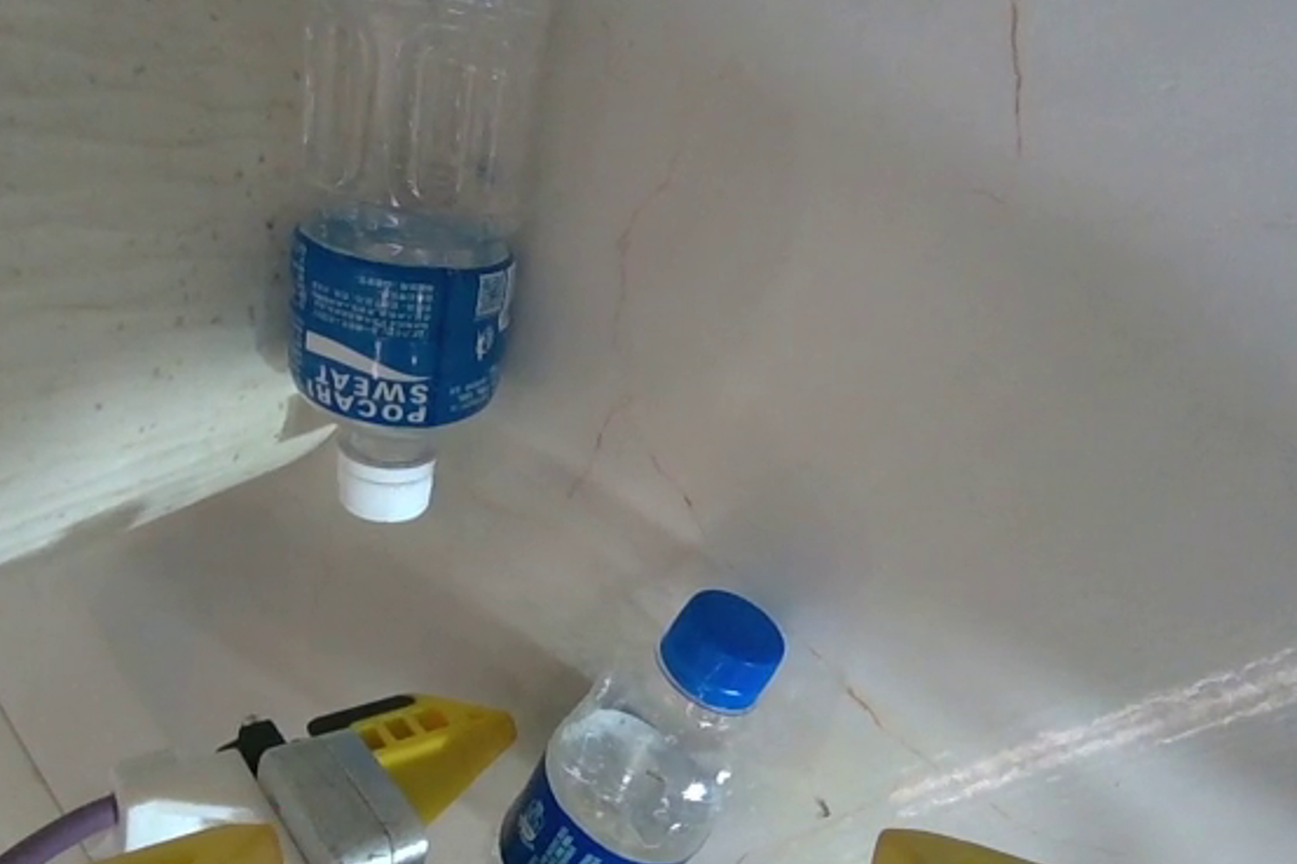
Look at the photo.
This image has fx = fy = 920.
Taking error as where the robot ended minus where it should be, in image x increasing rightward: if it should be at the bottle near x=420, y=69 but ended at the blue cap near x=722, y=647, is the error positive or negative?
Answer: positive
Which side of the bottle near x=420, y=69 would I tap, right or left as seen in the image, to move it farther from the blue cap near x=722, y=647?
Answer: right
